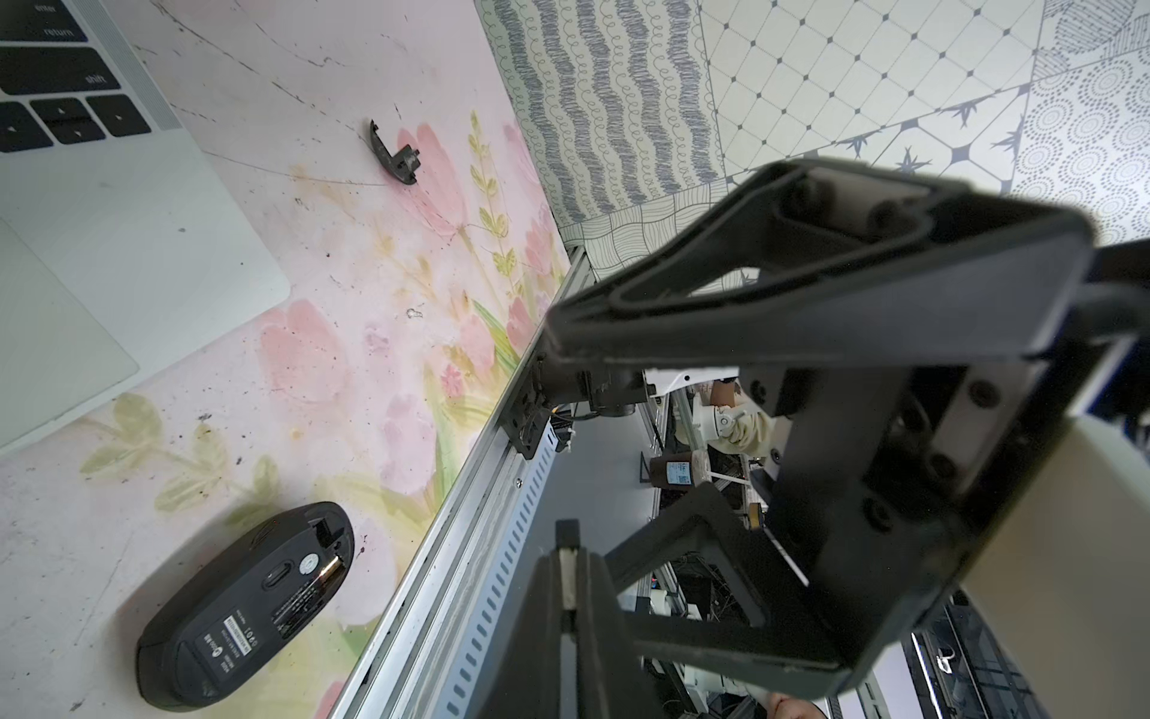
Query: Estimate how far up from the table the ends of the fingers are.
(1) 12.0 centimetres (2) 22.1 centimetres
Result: 2
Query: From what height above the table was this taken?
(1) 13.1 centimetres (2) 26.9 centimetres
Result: 2
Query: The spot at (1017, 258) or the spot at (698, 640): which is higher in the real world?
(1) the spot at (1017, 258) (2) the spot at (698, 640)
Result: 1
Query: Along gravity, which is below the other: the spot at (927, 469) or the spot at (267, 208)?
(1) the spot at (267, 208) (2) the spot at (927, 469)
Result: 1
